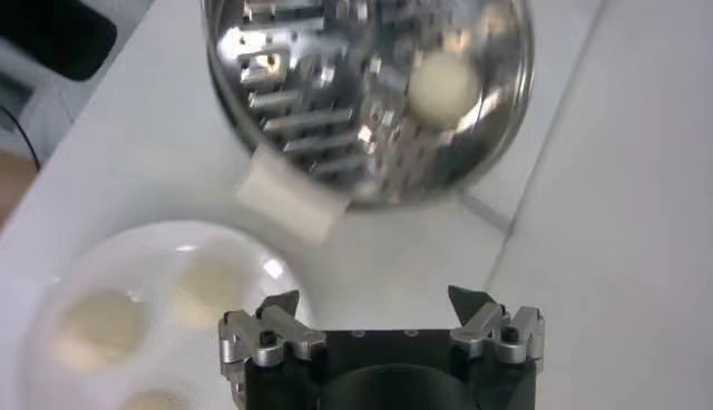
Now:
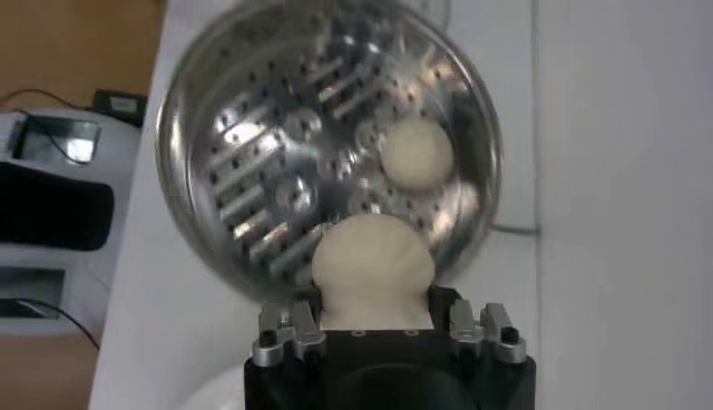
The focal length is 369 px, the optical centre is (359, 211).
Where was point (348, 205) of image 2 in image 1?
[361, 106]
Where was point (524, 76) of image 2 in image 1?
[559, 86]
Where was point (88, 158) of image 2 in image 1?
out of view
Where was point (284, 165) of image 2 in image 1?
[319, 40]
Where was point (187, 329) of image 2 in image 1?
[152, 170]
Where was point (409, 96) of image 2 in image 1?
[459, 34]
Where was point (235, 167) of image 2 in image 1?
[271, 20]
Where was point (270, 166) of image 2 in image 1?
[305, 34]
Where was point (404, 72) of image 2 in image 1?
[465, 10]
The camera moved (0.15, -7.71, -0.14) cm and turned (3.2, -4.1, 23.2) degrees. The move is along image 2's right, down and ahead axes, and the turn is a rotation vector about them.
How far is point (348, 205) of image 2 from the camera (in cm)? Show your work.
Match in image 1: (361, 106)
Lens distortion: small
Without the rotation = (361, 106) rotated by (-3.2, 4.1, -23.2) degrees = (350, 130)
Parallax in y = 130 − 205 = -75 px
Pixels from centre = 130 − 211 = -81 px
Depth = (focal length × move down − pixels from centre × move ahead) / parallax = (369 × (-7.71) − (-81) × (-0.14)) / (-75) = (-2844.99 − 11.34) / (-75) = -2856.33 / (-75) = 38.1 cm
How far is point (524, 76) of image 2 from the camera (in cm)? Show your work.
Match in image 1: (559, 86)
Lens distortion: small
Without the rotation = (559, 86) rotated by (-3.2, 4.1, -23.2) degrees = (525, 30)
Parallax in y = 30 − 76 = -46 px
Pixels from centre = 30 − 211 = -181 px
Depth = (focal length × move down − pixels from centre × move ahead) / parallax = (369 × (-7.71) − (-181) × (-0.14)) / (-46) = (-2844.99 − 25.34) / (-46) = -2870.33 / (-46) = 62.4 cm
